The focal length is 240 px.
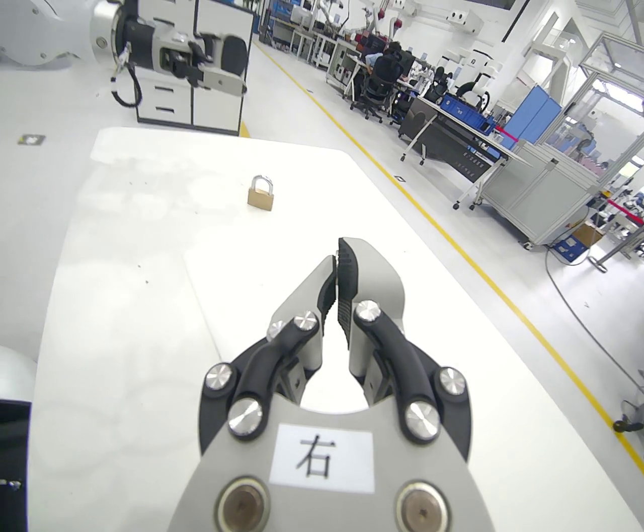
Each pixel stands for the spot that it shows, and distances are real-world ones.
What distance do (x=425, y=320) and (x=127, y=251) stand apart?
432 millimetres

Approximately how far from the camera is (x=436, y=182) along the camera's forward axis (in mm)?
2874

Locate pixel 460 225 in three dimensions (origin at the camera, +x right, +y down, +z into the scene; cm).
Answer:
(134.0, -25.4, 229.0)

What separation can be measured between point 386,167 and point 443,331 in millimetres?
2703

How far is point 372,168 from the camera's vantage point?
2.622m

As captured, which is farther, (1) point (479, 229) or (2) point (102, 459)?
(1) point (479, 229)

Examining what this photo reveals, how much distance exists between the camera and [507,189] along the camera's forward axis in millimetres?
2556

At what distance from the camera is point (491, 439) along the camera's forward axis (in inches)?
10.45

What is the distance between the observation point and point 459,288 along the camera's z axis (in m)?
0.444

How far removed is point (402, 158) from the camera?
3055 millimetres

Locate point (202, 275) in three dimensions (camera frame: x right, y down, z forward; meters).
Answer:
(-0.156, 0.031, 0.314)

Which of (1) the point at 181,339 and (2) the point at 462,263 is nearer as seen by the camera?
(1) the point at 181,339

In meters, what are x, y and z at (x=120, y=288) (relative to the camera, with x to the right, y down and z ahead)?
(-0.235, 0.043, 0.271)

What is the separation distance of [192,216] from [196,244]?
0.206 ft

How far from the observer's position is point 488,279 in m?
1.795

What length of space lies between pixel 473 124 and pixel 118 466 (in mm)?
3263

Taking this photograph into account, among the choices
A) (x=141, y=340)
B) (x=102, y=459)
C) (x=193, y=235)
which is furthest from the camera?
(x=193, y=235)

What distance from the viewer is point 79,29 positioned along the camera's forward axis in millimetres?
230

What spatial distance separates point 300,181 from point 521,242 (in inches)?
113.84

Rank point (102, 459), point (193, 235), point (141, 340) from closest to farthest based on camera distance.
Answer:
1. point (102, 459)
2. point (141, 340)
3. point (193, 235)

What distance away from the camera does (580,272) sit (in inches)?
95.54

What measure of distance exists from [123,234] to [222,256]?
138mm

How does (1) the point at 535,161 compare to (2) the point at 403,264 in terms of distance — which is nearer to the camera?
(2) the point at 403,264
